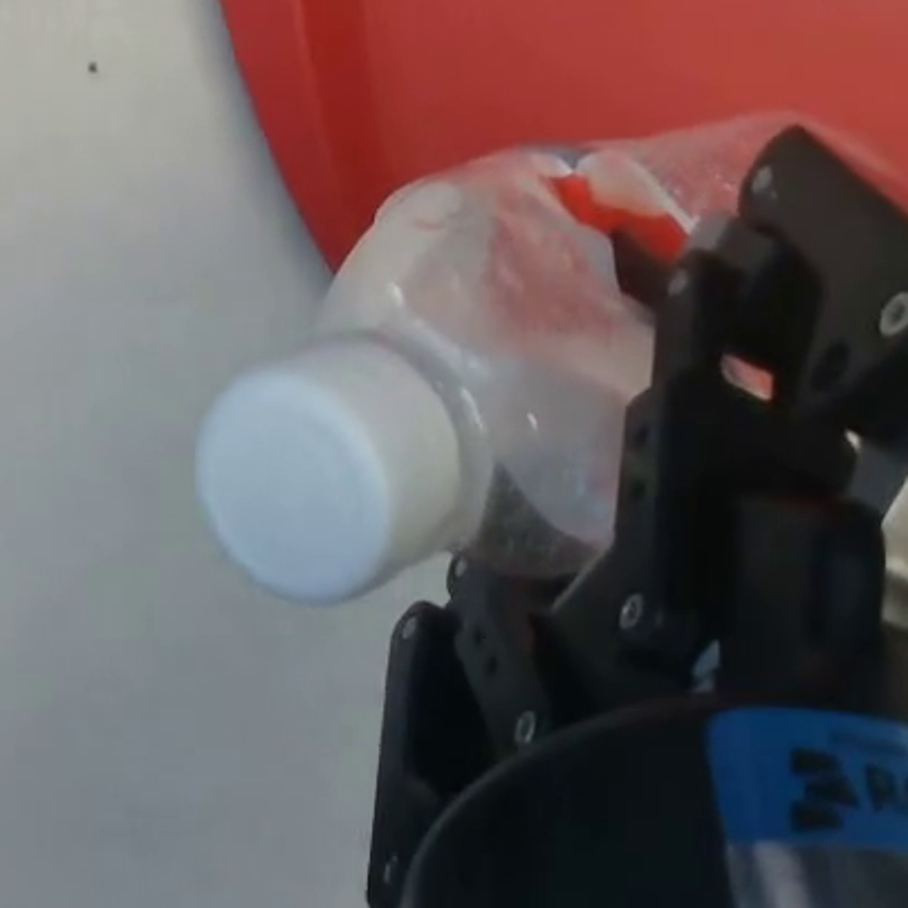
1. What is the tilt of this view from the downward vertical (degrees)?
23 degrees
